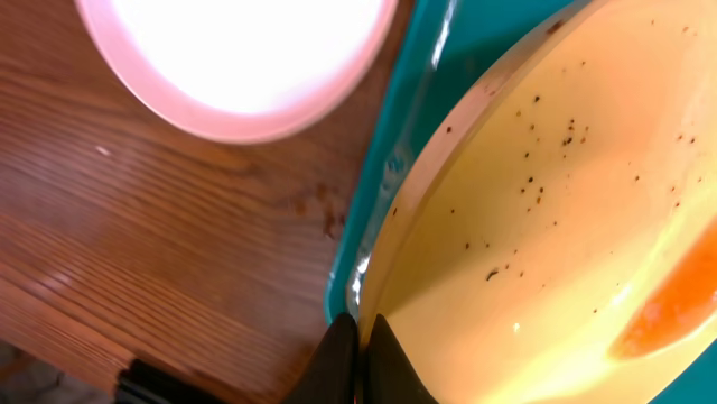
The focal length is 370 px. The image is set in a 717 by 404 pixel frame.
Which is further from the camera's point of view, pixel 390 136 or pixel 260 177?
pixel 260 177

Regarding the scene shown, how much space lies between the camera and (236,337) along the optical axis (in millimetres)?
273

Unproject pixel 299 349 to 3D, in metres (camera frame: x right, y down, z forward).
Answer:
(-0.043, 0.106, 0.262)

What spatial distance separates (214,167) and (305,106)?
0.264 feet

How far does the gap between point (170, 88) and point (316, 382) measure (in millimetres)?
217

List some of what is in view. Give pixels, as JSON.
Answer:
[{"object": "yellow plate", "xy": [550, 213]}]

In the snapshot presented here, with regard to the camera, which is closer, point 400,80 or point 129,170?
point 400,80

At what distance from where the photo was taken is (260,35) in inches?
7.99

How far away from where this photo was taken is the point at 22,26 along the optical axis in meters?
0.242

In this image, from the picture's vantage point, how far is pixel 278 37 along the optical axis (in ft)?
0.659

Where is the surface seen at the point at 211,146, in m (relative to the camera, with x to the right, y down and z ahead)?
(-0.096, -0.036, 0.234)

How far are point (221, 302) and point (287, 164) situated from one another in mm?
120

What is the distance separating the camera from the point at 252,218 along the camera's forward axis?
0.792ft

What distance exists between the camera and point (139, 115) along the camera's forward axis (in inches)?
9.44

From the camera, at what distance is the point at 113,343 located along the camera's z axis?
30.7 cm

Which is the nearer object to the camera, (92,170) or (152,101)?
(152,101)

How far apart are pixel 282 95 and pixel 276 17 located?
0.136ft

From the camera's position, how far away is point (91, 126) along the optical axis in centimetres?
25.1
